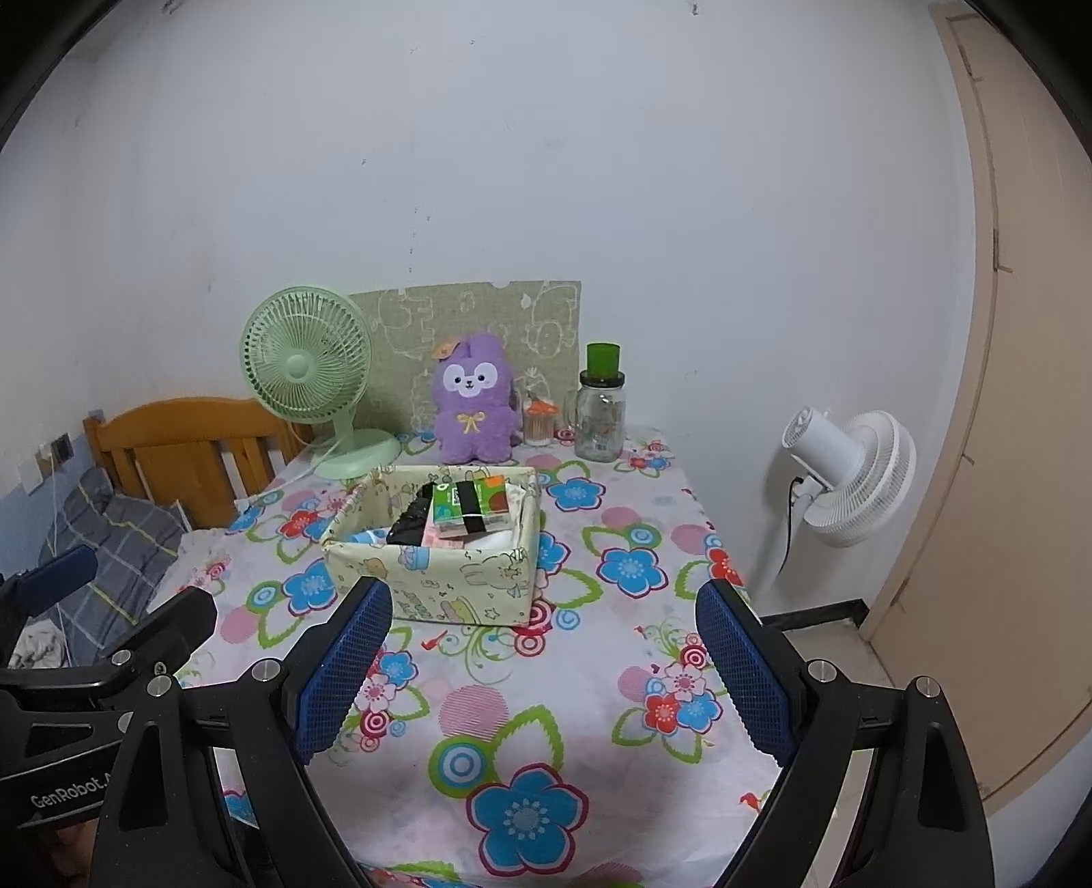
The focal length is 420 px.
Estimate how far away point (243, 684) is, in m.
0.063
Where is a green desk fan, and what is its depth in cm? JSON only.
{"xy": [305, 350], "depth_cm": 50.7}
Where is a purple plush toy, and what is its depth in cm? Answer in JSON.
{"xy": [471, 383], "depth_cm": 67.3}
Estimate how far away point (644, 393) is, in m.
0.780
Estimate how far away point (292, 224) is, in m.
0.599
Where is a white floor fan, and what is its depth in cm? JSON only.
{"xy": [858, 466], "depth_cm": 62.0}
